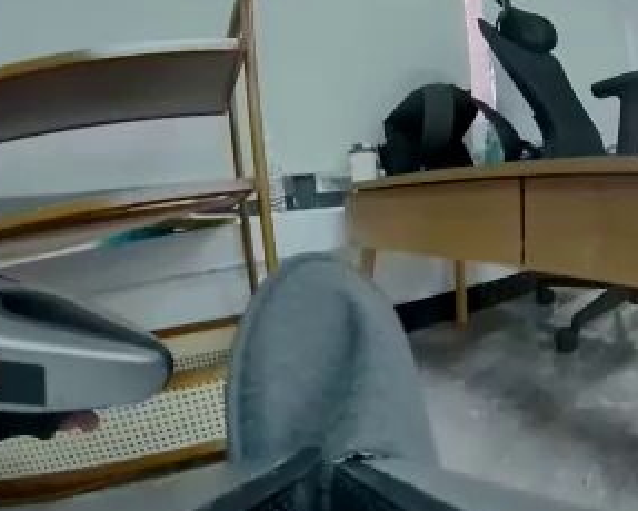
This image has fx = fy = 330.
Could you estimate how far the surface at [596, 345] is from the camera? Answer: 73.6 cm.
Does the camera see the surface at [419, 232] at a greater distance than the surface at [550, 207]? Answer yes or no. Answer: Yes.
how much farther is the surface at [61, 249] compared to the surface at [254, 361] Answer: Roughly 47.2 cm.
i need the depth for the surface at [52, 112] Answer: It's 51.0 cm away.
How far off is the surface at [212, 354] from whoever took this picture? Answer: It's about 76.1 cm away.
